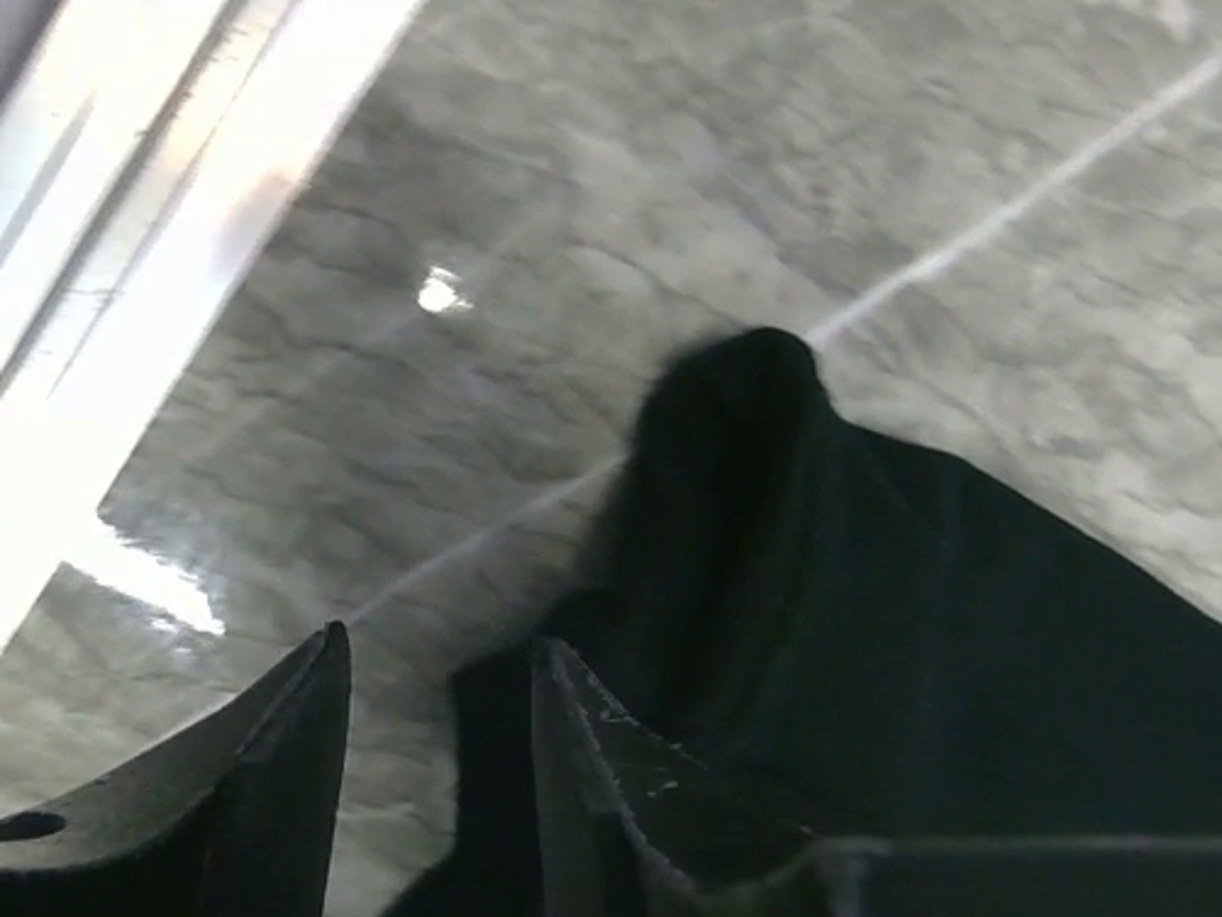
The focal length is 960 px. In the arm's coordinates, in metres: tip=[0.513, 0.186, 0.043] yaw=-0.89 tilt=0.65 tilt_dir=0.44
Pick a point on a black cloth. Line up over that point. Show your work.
Black cloth: at (1074, 688)
Spot straight below the gripper: (421, 605)
Error right in the image ~ 0.132 m
Error up in the image ~ -0.022 m
Image right, in the arm's axes = (cos(yaw), sin(yaw)) = (cos(-0.89), sin(-0.89)) = (0.629, -0.777)
Image up, in the arm's axes = (-sin(yaw), cos(yaw)) = (0.777, 0.629)
Move = error right * image right + error up * image up = 0.132 * (0.629, -0.777) + (-0.022) * (0.777, 0.629) = (0.066, -0.116) m
Goal = tip + move = (0.513, 0.186) + (0.066, -0.116) = (0.579, 0.070) m
Distance to move = sqrt(0.066**2 + (-0.116)**2) = 0.133 m
Lined up to begin with (within 0.02 m)? 0.133 >= 0.02, so no
